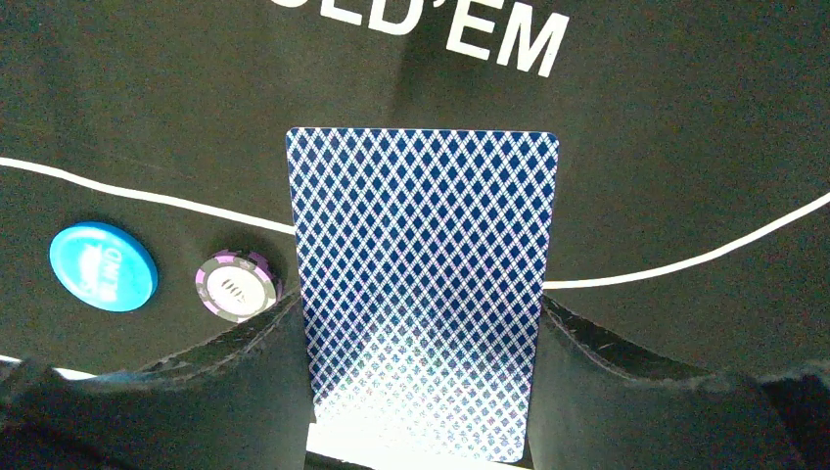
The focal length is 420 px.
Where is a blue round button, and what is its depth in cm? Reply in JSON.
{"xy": [99, 258], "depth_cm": 20.6}
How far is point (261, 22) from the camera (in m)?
0.16
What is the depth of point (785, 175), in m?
0.18
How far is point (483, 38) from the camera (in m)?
0.16
